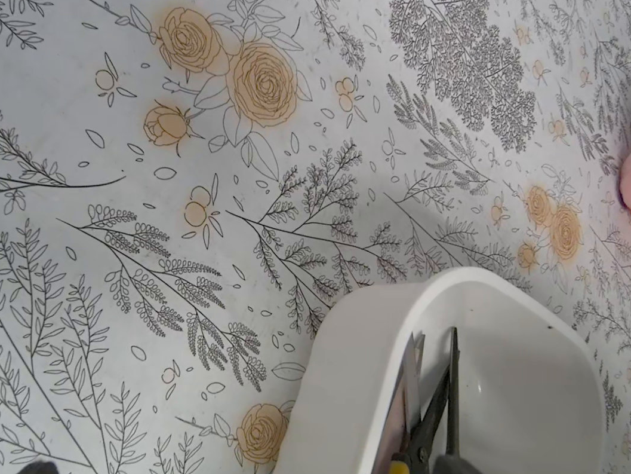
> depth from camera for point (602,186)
That's 15.8 inches.
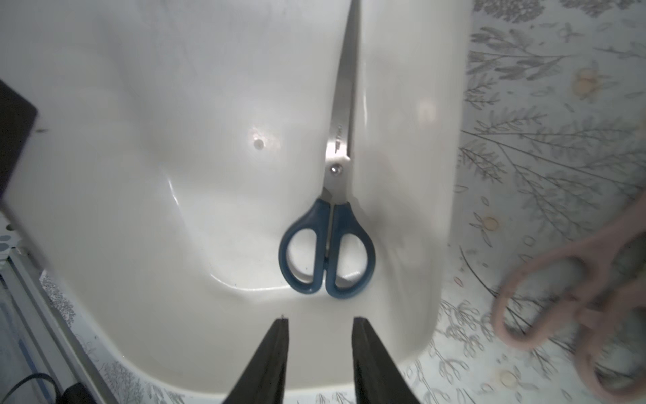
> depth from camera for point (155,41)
That's 4.7 inches.
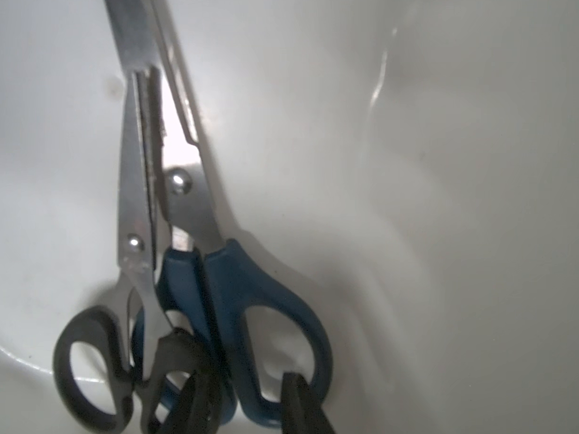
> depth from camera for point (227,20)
That's 2.8 inches.
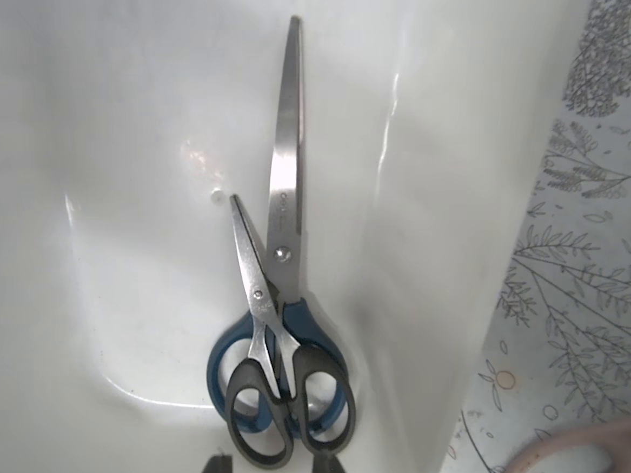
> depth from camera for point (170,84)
That's 5.3 inches.
